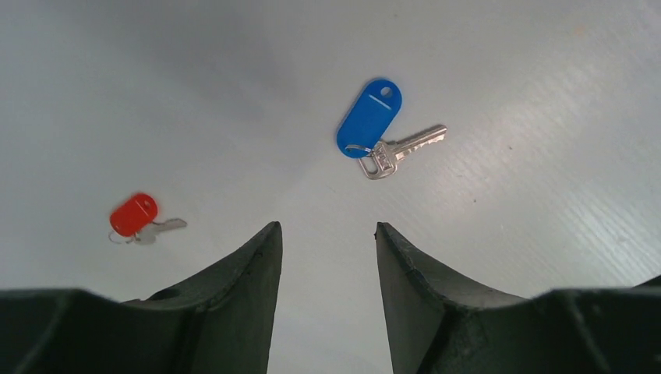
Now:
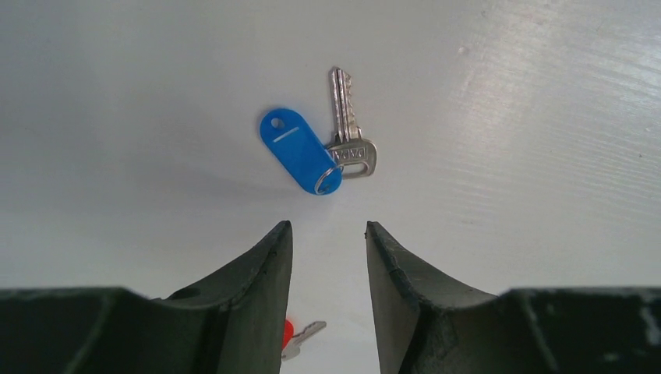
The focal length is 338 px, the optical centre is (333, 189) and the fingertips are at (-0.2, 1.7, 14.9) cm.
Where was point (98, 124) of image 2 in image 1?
out of view
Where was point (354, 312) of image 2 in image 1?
[214, 230]
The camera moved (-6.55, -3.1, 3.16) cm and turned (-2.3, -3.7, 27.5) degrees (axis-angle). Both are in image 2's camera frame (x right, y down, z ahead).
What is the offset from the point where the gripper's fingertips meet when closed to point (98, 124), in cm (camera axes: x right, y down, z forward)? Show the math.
Same point in image 1: out of view, so can't triangulate
Estimated depth ≈ 14.5 cm
Right of the camera ≈ -10.2 cm
Down from the camera ≈ -2.9 cm
Offset = (right, down, depth) - fingertips = (-10.2, -2.9, 14.5) - (-0.2, 1.7, 14.9) = (-10.0, -4.6, -0.4) cm
Between the fingers? no
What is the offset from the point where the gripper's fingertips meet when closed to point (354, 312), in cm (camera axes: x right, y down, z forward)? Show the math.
Same point in image 1: (214, 230)
Lens distortion: small
Without the rotation = (214, 230) rotated by (2.3, 3.7, -27.5) degrees = (266, 260)
Shift in x = 266 - 354 = -88 px
Pixels from centre = 266 - 333 = -67 px
Depth = (focal length × move right - pixels from centre × move ahead) / shift = (338 × (-6.55) - (-67) × 3.16) / (-88) = (-2213.9 - (-211.72)) / (-88) = -2002.18 / (-88) = 22.8 cm
Right of the camera = (x - centre x) × depth / focal length = (354 - 333) × 22.8 / 338 = 1.4 cm
Down from the camera = (y - centre y) × depth / focal length = (312 - 189) × 22.8 / 338 = 8.3 cm
Offset = (right, down, depth) - fingertips = (1.4, 8.3, 22.8) - (-0.2, 1.7, 14.9) = (1.6, 6.6, 7.9) cm
Between the fingers? no
